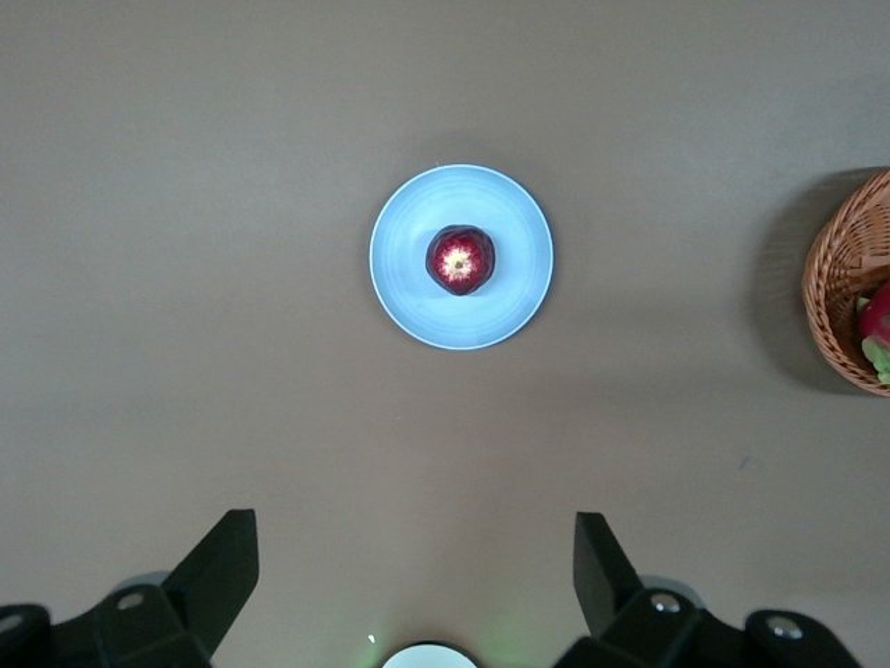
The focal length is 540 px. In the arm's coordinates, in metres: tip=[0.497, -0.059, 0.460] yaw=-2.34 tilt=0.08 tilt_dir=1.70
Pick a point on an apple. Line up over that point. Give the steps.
Apple: pixel (459, 260)
Spot straight below the gripper: (459, 336)
Gap right in the image ≈ 0.004 m
Gap up in the image ≈ 0.085 m
Image right, in the arm's axes = (cos(yaw), sin(yaw)) = (cos(-2.34), sin(-2.34)) = (-0.696, -0.718)
Image up, in the arm's axes = (-sin(yaw), cos(yaw)) = (0.718, -0.696)
Move = gap right × image right + gap up × image up = 0.004 × (-0.696, -0.718) + 0.085 × (0.718, -0.696) = (0.058, -0.062) m
Goal = tip + move = (0.497, -0.059) + (0.058, -0.062) = (0.555, -0.121) m
Length of the move = √(0.058² + (-0.062)²) = 0.085 m
Lined up to begin with (within 0.02 m)? 0.085 ≥ 0.02, so no
